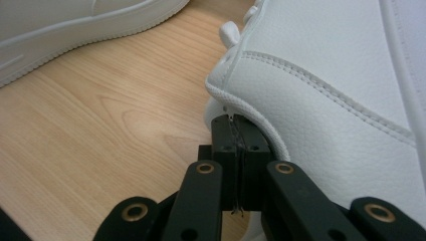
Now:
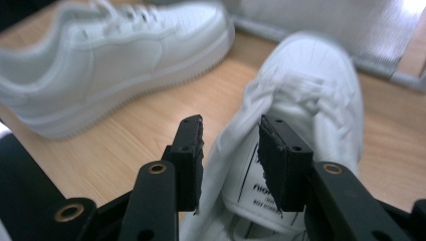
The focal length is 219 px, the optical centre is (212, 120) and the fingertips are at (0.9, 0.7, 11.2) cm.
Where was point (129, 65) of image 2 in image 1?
out of view
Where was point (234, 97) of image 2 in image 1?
[201, 51]
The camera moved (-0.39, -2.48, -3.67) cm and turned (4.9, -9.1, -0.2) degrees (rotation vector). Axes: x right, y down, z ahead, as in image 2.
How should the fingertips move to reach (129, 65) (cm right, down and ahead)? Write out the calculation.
Match in image 1: out of view, so can't triangulate
Depth ~ 23.7 cm
Right of the camera = (x - centre x) * depth / focal length = (129 - 212) * 23.7 / 219 = -9.0 cm
Down from the camera = (y - centre y) * depth / focal length = (65 - 120) * 23.7 / 219 = -6.0 cm
From the fingertips = (right, down, depth) - fingertips = (-9.0, -6.0, 23.7) - (0.9, 0.7, 11.2) = (-9.9, -6.7, 12.5) cm
Between the fingers? no
